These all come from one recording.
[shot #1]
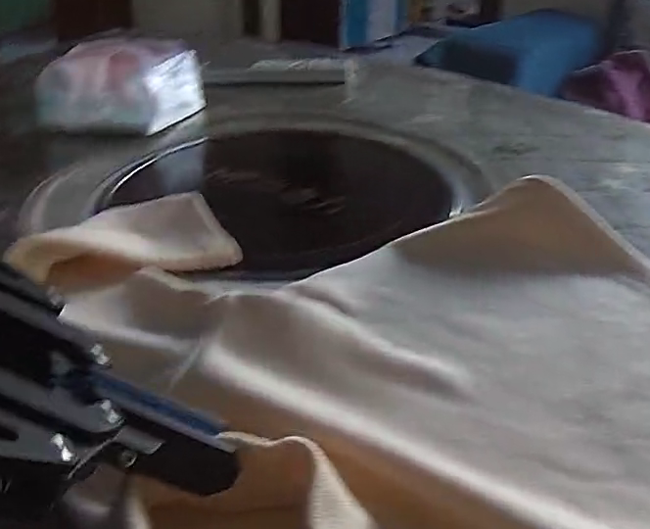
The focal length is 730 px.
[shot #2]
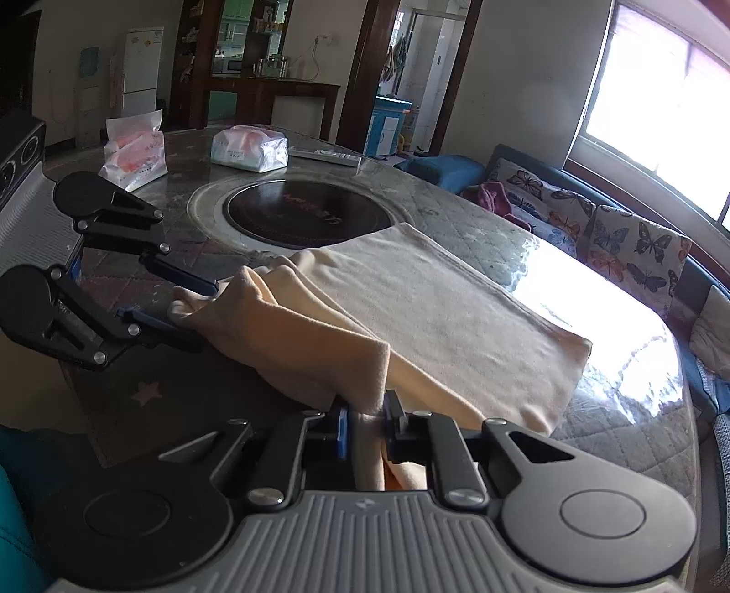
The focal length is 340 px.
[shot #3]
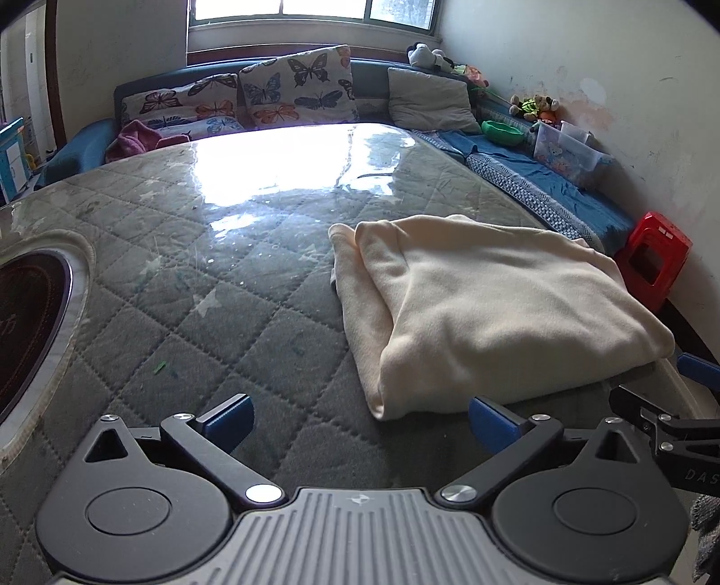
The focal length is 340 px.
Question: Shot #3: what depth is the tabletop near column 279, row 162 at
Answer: The tabletop near column 279, row 162 is at a depth of 36.4 centimetres.

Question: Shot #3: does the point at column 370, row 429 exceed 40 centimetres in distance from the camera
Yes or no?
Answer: no

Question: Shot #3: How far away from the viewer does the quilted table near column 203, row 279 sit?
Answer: The quilted table near column 203, row 279 is at a depth of 21.3 centimetres.

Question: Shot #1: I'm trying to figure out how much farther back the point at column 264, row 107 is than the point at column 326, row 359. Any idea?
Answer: The depth gap between the point at column 326, row 359 and the farther point at column 264, row 107 is 34.0 centimetres.

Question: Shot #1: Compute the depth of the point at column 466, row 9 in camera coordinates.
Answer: In camera coordinates, the point at column 466, row 9 has a depth of 431.3 centimetres.

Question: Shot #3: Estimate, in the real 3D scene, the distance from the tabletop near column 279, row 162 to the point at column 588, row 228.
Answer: The real-world distance between the tabletop near column 279, row 162 and the point at column 588, row 228 is approximately 128.3 centimetres.

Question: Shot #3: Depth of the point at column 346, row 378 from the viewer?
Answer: Seen from the camera, the point at column 346, row 378 lies at a depth of 17.5 centimetres.

